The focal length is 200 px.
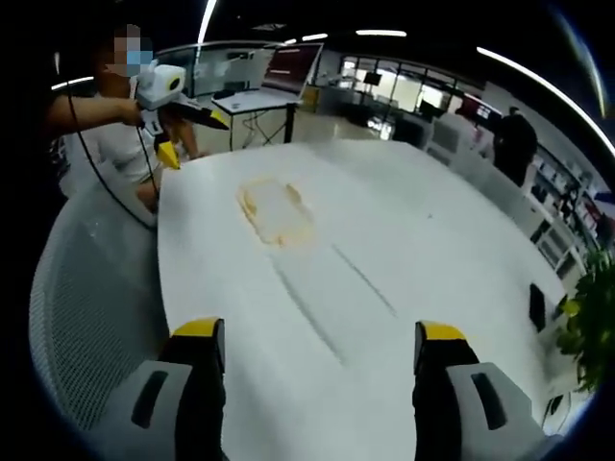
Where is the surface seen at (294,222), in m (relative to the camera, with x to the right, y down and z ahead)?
(-0.038, -0.020, 0.371)

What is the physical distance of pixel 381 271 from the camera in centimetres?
32.0

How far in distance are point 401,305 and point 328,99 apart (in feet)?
16.516

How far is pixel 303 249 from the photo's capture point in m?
0.329

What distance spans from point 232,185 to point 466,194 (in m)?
0.857

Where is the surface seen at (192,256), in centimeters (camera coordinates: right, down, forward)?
(-19.4, 3.7, 28.0)

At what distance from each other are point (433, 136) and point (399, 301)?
2.354 m

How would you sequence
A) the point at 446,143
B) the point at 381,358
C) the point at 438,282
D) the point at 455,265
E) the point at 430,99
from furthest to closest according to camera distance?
the point at 430,99
the point at 446,143
the point at 455,265
the point at 438,282
the point at 381,358

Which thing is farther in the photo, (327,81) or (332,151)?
(327,81)

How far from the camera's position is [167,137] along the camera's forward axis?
8.83 inches

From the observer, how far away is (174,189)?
15.65 inches

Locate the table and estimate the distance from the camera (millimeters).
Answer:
(405, 249), 366 millimeters

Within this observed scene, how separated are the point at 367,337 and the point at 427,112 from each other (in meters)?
4.655

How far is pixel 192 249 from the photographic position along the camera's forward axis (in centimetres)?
29.0

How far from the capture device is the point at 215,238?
315 mm

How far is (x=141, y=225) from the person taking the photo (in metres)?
0.268

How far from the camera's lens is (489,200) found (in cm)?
72.0

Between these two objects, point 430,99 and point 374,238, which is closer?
point 374,238

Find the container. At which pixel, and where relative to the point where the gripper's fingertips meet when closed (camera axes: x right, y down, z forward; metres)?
(276, 208), offset (-0.087, -0.103, 0.264)
